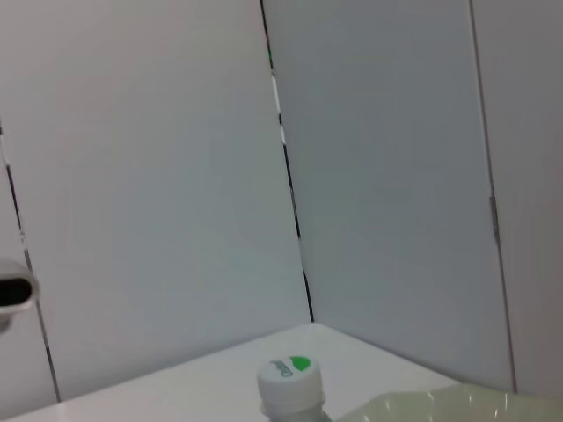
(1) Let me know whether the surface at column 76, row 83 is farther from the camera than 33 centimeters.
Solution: yes
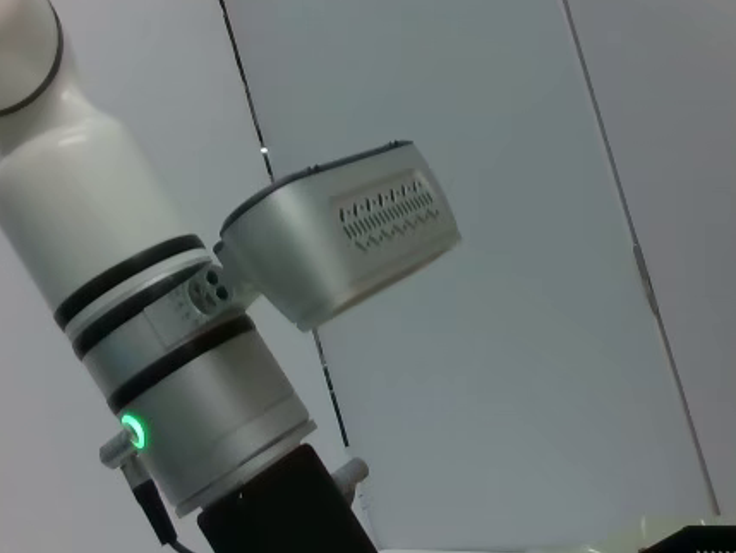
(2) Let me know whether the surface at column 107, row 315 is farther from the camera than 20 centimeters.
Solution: yes
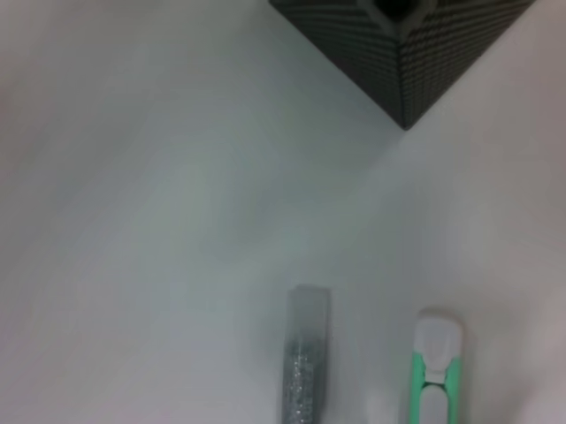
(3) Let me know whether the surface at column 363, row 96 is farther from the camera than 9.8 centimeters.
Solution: yes
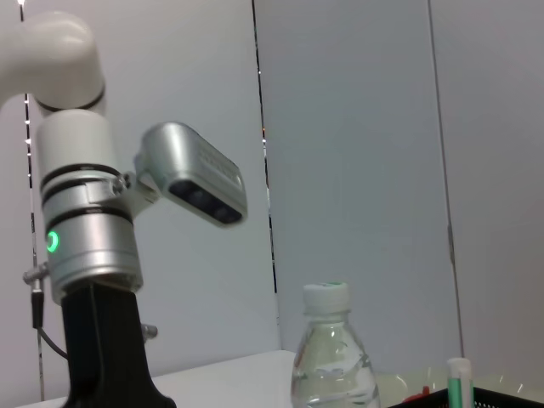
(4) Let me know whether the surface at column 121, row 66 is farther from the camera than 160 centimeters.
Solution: no
